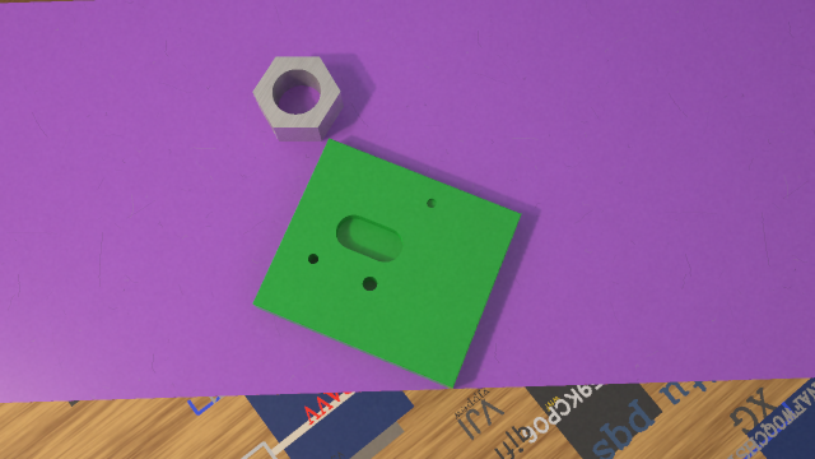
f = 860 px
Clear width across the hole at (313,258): 0.5 cm
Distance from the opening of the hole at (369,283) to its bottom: 1.1 cm
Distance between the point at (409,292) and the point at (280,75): 12.8 cm
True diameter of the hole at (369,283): 0.7 cm
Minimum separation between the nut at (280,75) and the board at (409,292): 0.6 cm
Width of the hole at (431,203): 0.5 cm
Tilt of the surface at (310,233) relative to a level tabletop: 0°
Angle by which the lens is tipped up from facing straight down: 14°
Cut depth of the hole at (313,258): 0.9 cm
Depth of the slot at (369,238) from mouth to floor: 0.7 cm
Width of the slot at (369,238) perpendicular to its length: 1.8 cm
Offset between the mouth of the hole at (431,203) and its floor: 0.3 cm
